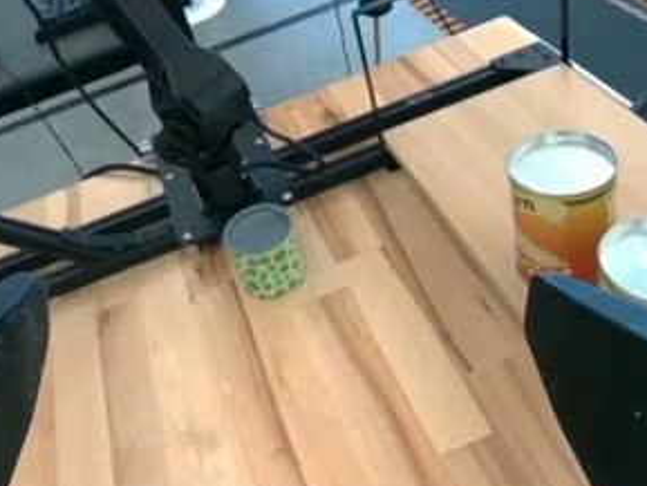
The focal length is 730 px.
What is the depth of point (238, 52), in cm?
277.5
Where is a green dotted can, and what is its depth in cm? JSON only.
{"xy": [267, 260], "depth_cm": 62.9}
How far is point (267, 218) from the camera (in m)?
0.658
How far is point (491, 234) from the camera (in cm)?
58.1
